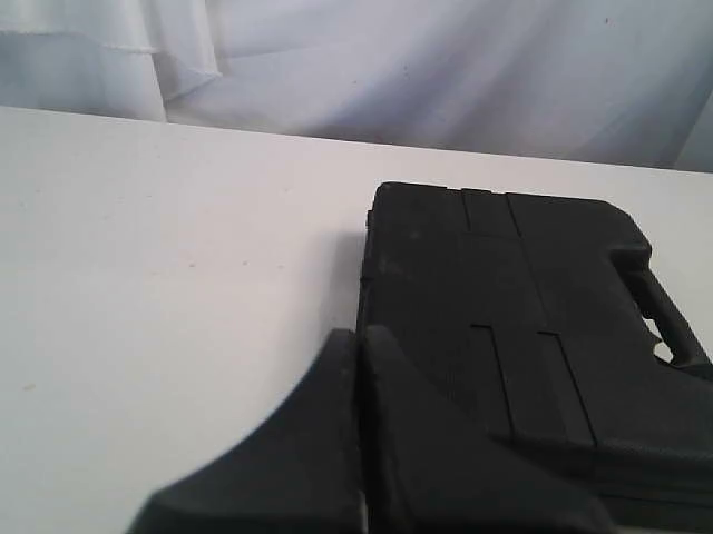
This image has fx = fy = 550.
Question: What depth would a depth sensor at the camera report for the case at pixel 524,323? Roughly is fine.
Answer: approximately 32 cm

Question: How far do you reckon the case at pixel 524,323 is from the spot at 543,46? Roughly is fine.
Answer: approximately 62 cm

Question: Camera-to-spot at 50,253 range? Roughly is fine.
Answer: approximately 45 cm

Question: Quick one: depth of the spot at 476,295? Roughly is fine.
Answer: approximately 34 cm

